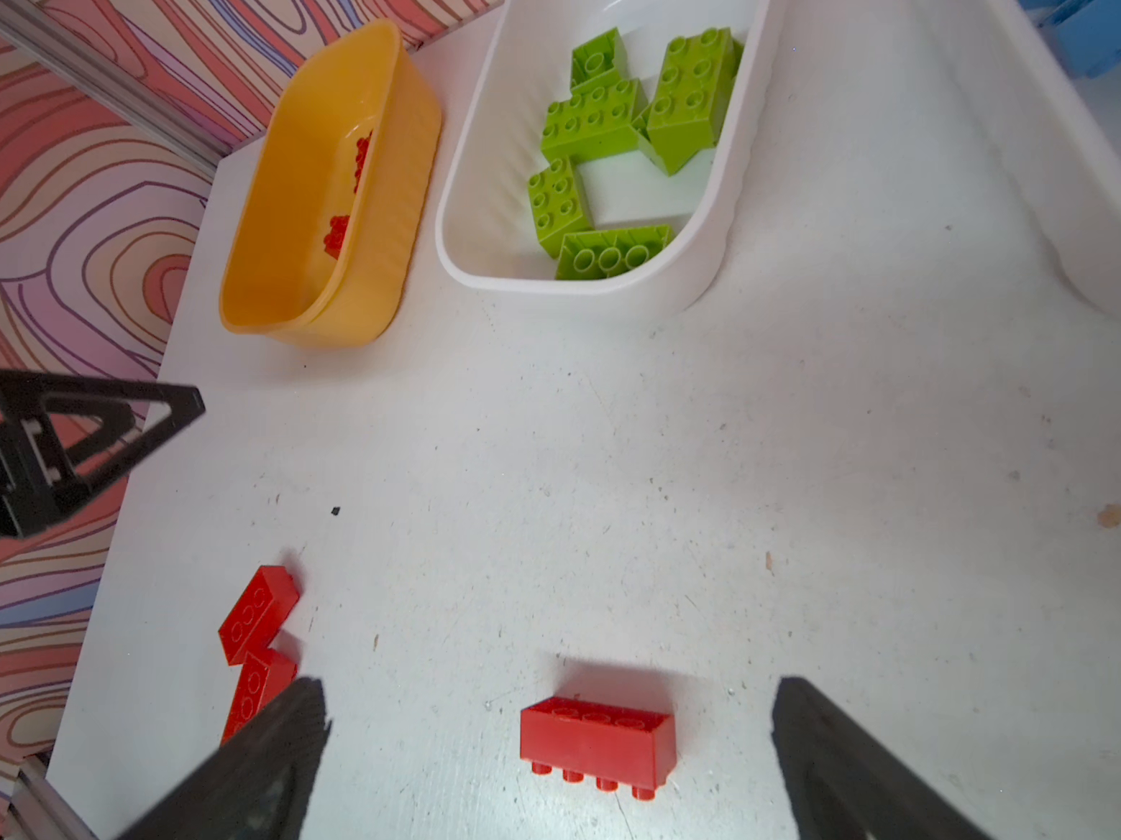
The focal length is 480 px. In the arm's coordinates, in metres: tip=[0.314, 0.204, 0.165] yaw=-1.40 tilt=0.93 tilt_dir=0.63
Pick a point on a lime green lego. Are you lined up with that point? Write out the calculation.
Lime green lego: pixel (553, 187)
Going straight down, the gripper lands at: (710, 648)
Gap right in the picture ≈ -0.060 m
Gap up in the picture ≈ 0.250 m
Picture right, in the arm's axes = (cos(yaw), sin(yaw)) = (cos(-1.40), sin(-1.40)) = (0.170, -0.985)
Picture up, in the arm's axes = (-sin(yaw), cos(yaw)) = (0.985, 0.170)
Move = gap right * picture right + gap up * picture up = -0.060 * (0.170, -0.985) + 0.250 * (0.985, 0.170) = (0.236, 0.102) m
Goal = tip + move = (0.314, 0.204) + (0.236, 0.102) = (0.550, 0.306) m
Length of the move = sqrt(0.236^2 + 0.102^2) = 0.257 m
Lined up (within 0.02 m)? 0.257 >= 0.02, so no
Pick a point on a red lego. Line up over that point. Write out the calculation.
Red lego: pixel (251, 626)
Going straight down, the gripper lands at: (710, 648)
Gap right in the picture ≈ -0.324 m
Gap up in the picture ≈ 0.005 m
Picture right, in the arm's axes = (cos(yaw), sin(yaw)) = (cos(-1.40), sin(-1.40)) = (0.170, -0.985)
Picture up, in the arm's axes = (-sin(yaw), cos(yaw)) = (0.985, 0.170)
Move = gap right * picture right + gap up * picture up = -0.324 * (0.170, -0.985) + 0.005 * (0.985, 0.170) = (-0.050, 0.320) m
Goal = tip + move = (0.314, 0.204) + (-0.050, 0.320) = (0.264, 0.524) m
Length of the move = sqrt((-0.050)^2 + 0.320^2) = 0.324 m
Lined up before moving (within 0.02 m)? 0.324 >= 0.02, so no
